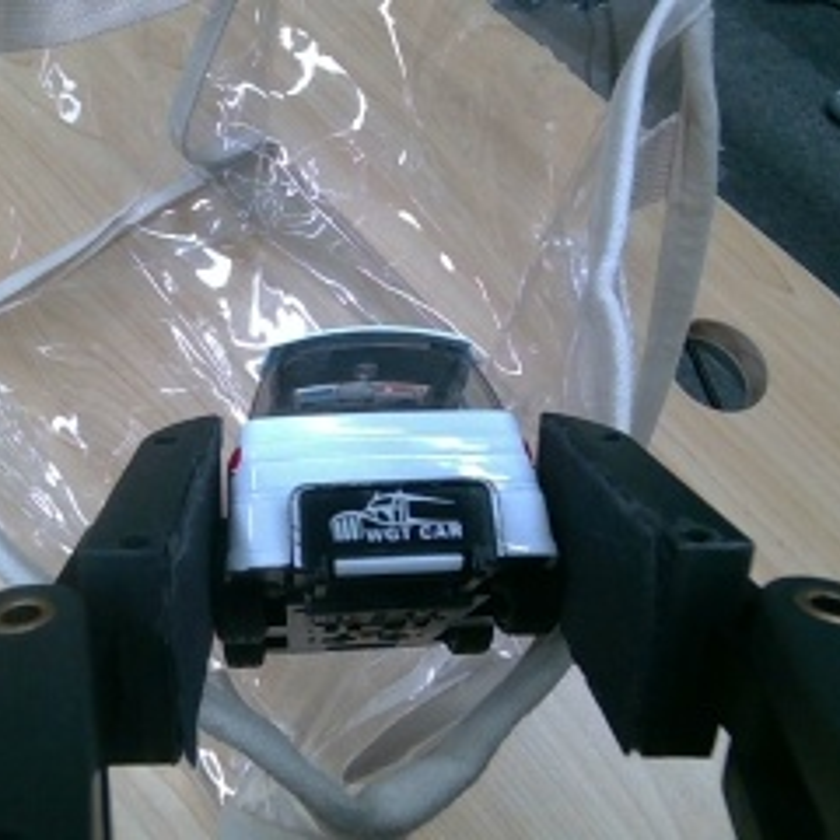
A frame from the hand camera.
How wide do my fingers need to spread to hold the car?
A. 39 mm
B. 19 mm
A. 39 mm
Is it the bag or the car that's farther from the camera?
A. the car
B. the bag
B. the bag
